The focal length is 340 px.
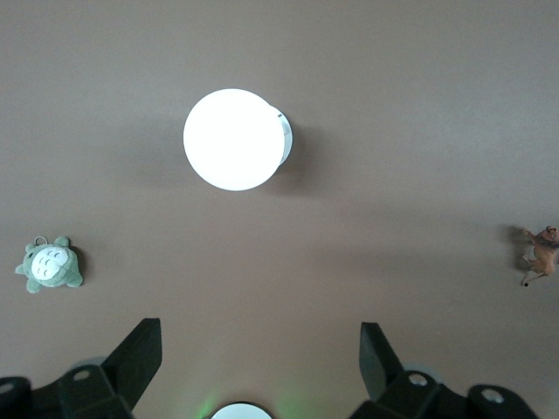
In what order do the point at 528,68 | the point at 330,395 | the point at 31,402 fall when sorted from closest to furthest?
the point at 31,402, the point at 528,68, the point at 330,395

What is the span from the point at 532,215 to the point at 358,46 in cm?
44.3

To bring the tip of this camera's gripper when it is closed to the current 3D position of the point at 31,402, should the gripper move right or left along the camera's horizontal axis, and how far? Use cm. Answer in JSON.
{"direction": "left", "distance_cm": 6.3}

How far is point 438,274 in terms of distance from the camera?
645mm

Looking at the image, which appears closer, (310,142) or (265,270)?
(310,142)

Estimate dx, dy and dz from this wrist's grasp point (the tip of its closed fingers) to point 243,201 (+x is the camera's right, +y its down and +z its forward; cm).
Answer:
(-6.2, -8.5, 46.5)

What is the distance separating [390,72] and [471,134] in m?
0.182

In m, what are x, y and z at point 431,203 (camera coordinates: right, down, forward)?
(0.274, -0.017, 0.621)

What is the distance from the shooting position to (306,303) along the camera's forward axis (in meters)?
0.661

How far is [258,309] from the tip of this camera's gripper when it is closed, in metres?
0.518

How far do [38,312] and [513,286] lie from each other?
3.081 ft

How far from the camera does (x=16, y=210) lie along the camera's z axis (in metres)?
0.639

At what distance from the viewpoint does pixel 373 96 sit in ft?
1.936

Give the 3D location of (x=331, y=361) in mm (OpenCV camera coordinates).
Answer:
(100, 301, 682)

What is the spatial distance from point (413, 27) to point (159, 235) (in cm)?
58.4

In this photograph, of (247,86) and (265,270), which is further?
(265,270)

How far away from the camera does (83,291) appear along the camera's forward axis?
66.7 cm

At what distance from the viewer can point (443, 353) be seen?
0.673 metres

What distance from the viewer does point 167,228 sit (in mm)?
641

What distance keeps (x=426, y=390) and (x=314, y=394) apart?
679 mm

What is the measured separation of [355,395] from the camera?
69.4cm

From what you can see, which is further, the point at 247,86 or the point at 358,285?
the point at 358,285

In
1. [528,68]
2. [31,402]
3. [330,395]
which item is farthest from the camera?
[330,395]

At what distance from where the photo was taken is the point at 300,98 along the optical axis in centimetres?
59.4

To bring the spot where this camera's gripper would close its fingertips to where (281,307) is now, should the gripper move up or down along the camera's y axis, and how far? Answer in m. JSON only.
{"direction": "down", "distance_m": 0.123}

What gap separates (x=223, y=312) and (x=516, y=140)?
0.631 metres

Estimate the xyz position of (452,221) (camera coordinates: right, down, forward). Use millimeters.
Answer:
(316, 15, 626)
